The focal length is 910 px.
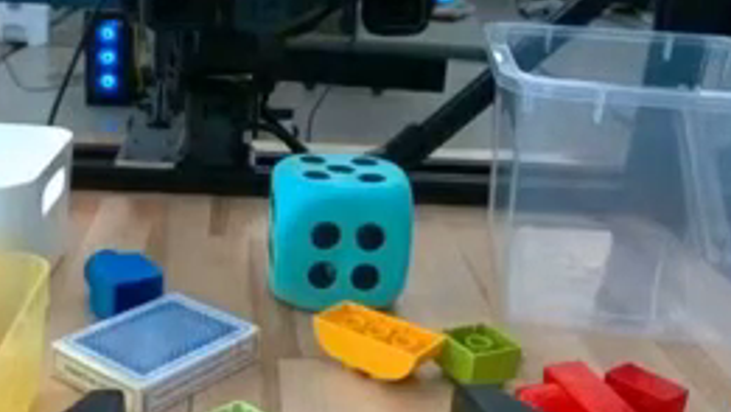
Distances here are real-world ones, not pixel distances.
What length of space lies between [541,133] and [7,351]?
0.306 m

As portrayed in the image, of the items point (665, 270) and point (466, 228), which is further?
point (466, 228)

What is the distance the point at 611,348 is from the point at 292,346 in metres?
0.185

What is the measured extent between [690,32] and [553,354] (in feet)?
1.136

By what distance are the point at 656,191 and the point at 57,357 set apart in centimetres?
33.4

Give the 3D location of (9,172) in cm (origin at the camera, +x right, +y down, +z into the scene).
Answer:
(-24.7, -2.4, 60.5)

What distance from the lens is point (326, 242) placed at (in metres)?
0.539

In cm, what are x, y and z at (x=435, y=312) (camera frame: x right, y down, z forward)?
(4.1, 6.6, 57.0)

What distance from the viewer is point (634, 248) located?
54.5cm

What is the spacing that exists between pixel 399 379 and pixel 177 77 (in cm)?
35.5

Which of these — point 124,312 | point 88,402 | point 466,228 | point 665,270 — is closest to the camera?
point 88,402

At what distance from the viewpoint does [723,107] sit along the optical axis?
1.640 feet

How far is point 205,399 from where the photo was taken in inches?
17.33

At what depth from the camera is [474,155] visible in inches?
32.29

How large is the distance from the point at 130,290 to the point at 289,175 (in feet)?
0.389

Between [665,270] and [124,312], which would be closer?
[124,312]

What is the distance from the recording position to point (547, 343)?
21.42 inches

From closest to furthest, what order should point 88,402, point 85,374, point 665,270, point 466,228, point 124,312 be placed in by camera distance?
point 88,402 → point 85,374 → point 124,312 → point 665,270 → point 466,228

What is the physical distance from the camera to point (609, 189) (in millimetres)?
529

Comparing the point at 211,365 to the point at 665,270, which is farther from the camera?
the point at 665,270

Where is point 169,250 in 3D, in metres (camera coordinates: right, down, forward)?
(-0.137, 0.031, 0.617)

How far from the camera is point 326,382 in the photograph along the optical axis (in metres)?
0.470

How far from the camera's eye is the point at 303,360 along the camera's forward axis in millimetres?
491
